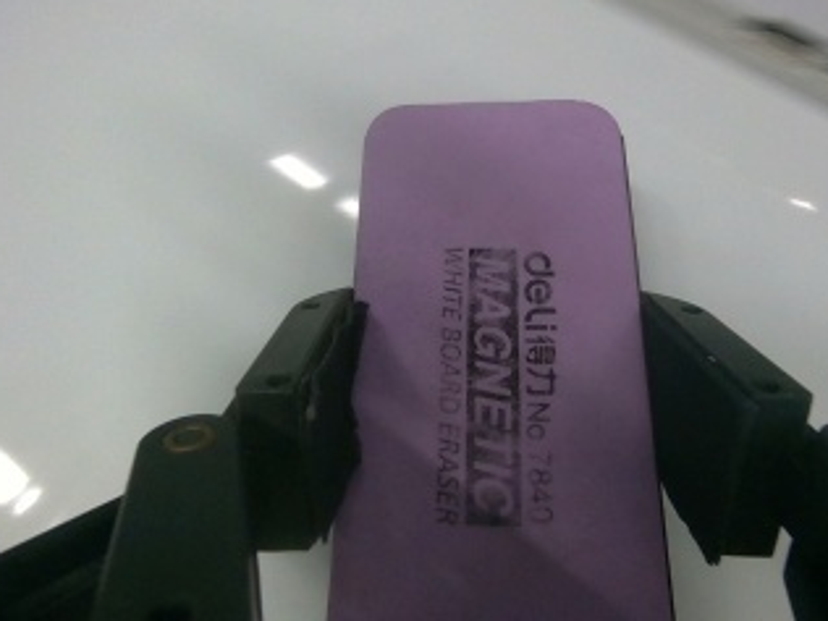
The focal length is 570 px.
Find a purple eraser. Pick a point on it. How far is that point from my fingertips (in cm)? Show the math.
Where the fingertips would meet: pixel (481, 339), depth ≈ 11.2 cm
Purple eraser: pixel (501, 527), depth ≈ 7.6 cm
Forward = object depth − fingertip depth = 7.6 − 11.2 = -3.6 cm
Right of the fingertips ≈ 0.0 cm
Down from the fingertips ≈ 2.3 cm
Distance = √(forward² + right² + down²) = √((-3.6)² + 0.0² + 2.3²) = 4.3 cm
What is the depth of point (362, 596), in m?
0.076
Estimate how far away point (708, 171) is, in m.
0.143
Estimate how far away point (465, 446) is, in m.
0.080
